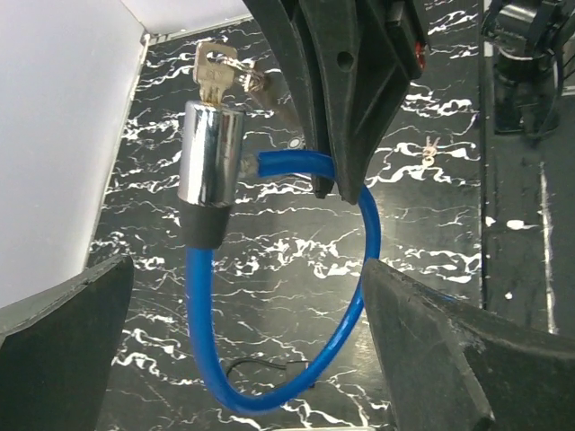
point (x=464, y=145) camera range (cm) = 56.8
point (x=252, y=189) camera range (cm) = 67.2
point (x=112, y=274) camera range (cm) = 12.5
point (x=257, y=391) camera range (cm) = 55.1
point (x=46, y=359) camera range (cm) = 8.3
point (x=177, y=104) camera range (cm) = 81.6
